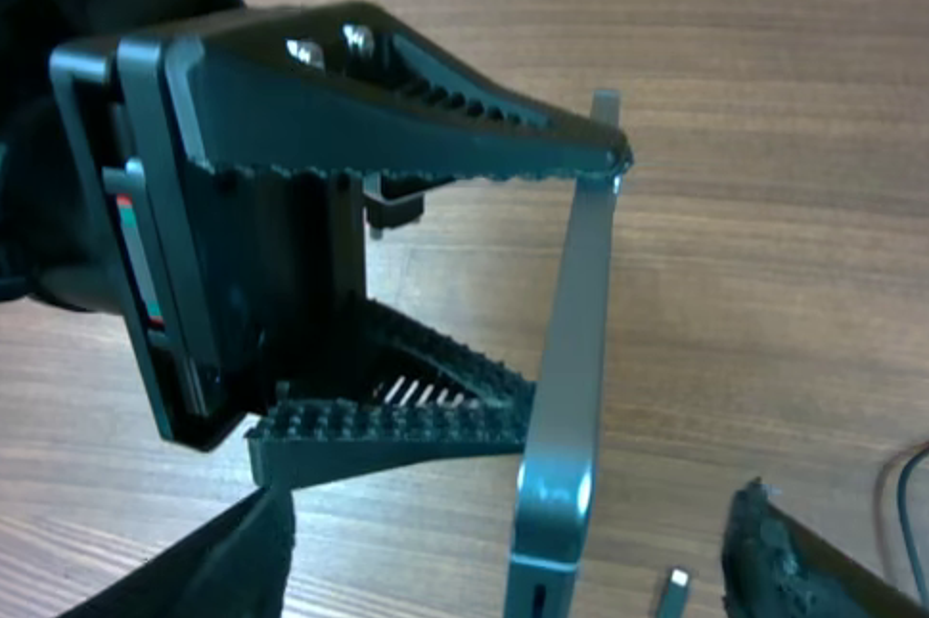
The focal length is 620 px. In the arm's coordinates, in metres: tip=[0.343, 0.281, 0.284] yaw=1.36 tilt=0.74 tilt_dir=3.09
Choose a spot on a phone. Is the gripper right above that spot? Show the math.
Phone: at (562, 349)
Spot straight below the gripper: (582, 494)
Offset right in the image ~ 0.010 m, ignoring height (the point only appears left of the landing spot because of the viewpoint)
Offset up in the image ~ 0.022 m
Image right, in the arm's axes = (cos(yaw), sin(yaw)) = (cos(1.36), sin(1.36)) = (0.209, 0.978)
Image up, in the arm's axes = (-sin(yaw), cos(yaw)) = (-0.978, 0.209)
Move = offset right * image right + offset up * image up = 0.010 * (0.209, 0.978) + 0.022 * (-0.978, 0.209) = (-0.019, 0.014) m
Goal = tip + move = (0.343, 0.281) + (-0.019, 0.014) = (0.324, 0.295) m
Distance to move = sqrt((-0.019)**2 + 0.014**2) = 0.024 m
Lined up (within 0.02 m)? 0.024 >= 0.02, so no
